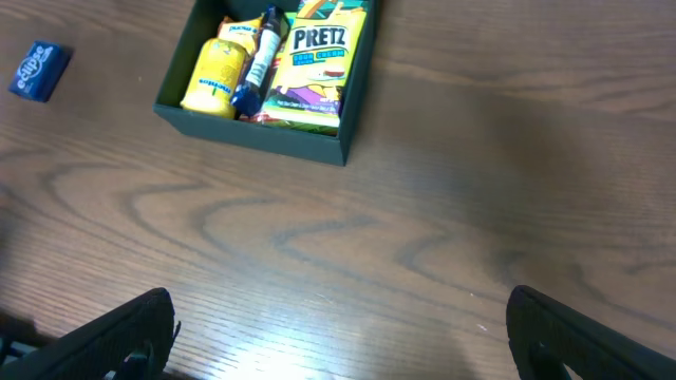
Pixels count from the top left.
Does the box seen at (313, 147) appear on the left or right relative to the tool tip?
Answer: The box seen at (313, 147)? left.
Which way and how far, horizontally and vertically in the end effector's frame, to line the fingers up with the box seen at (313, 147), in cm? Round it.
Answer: Go 2cm to the left and 4cm down.
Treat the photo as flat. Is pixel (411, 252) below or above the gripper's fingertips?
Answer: Pixel (411, 252) appears above the gripper's fingertips in the photo.
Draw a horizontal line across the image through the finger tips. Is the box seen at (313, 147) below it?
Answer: No.
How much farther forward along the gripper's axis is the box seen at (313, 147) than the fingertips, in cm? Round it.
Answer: Close to 27cm.
